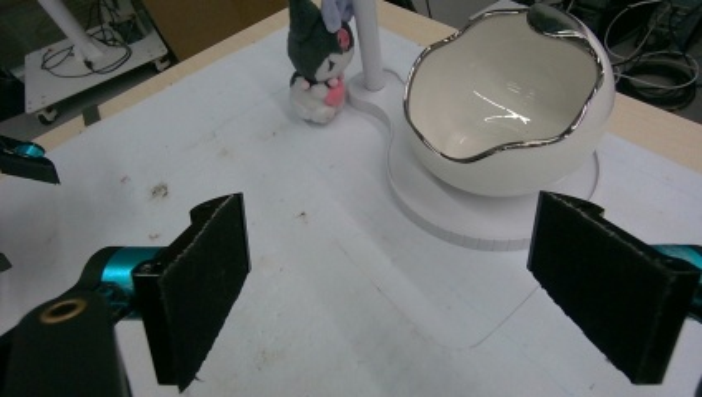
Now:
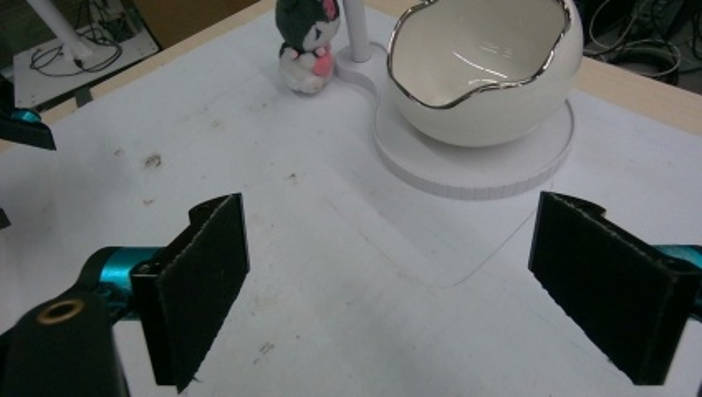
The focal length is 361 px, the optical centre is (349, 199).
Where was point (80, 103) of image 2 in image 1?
[87, 121]
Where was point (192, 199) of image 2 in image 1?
hidden
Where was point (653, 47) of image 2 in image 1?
[670, 58]
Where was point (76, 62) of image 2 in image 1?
[87, 63]
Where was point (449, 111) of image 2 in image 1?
[470, 165]
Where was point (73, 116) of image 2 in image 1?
[80, 138]
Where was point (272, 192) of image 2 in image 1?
[281, 232]
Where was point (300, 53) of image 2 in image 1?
[312, 84]
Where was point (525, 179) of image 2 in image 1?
hidden
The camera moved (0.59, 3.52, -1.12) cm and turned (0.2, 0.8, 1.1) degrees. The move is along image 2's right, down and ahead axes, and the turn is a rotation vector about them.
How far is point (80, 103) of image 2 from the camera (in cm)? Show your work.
Same point in image 1: (87, 121)
Lens distortion: small
Corrected for the turn = (87, 121) rotated by (-0.2, -0.8, -1.1) degrees = (78, 127)
Parallax in y = 127 - 103 = 24 px
Pixels from centre = 127 - 199 = -72 px
Depth = (focal length * move down - pixels from centre * move ahead) / parallax = (361 * 3.52 - (-72) * (-1.12)) / 24 = (1270.72 - 80.64) / 24 = 1190.08 / 24 = 49.6 cm
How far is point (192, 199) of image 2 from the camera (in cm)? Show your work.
Same point in image 1: hidden, so can't triangulate
Depth by eye ~ 31.9 cm
